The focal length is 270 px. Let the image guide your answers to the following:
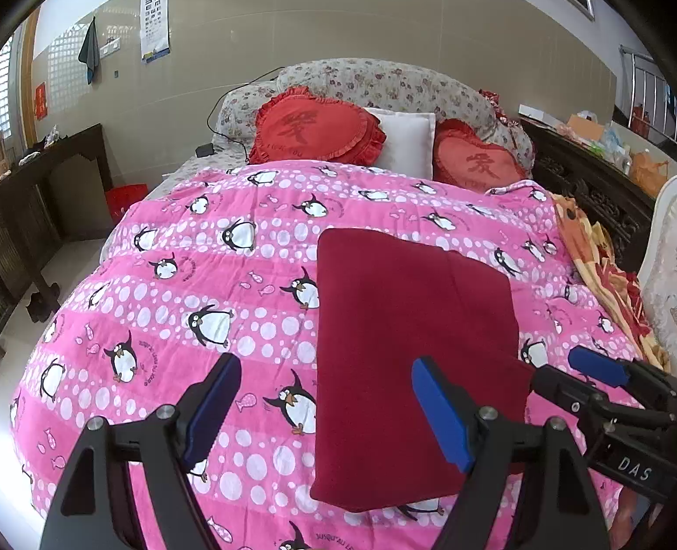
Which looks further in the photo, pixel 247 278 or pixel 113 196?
pixel 113 196

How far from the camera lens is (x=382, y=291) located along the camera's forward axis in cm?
22.4

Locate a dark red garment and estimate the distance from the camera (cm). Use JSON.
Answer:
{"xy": [406, 337], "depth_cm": 19.6}

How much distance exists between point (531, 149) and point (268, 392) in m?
1.323

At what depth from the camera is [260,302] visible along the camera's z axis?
290mm

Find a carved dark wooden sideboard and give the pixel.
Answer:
(598, 179)

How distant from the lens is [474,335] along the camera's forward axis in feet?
0.634

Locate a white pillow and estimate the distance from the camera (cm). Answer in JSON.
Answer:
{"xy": [406, 136], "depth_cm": 75.5}

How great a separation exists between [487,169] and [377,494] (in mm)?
958

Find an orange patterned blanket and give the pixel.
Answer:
(607, 267)

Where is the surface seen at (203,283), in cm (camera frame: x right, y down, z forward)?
(-16.0, 0.9, 29.1)

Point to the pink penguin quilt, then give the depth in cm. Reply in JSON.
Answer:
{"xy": [206, 293], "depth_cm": 28.2}

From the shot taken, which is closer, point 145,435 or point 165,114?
point 145,435

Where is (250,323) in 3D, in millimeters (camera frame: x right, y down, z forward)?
(-93, 51, 268)

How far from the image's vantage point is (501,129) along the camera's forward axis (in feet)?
2.802

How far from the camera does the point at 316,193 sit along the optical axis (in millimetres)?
395

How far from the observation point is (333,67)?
75.9 cm

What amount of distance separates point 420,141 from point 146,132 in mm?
1383

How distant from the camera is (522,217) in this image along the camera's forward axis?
0.516m

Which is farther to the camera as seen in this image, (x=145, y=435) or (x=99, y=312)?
(x=99, y=312)

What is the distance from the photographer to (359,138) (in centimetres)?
67.7

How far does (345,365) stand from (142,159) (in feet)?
5.392
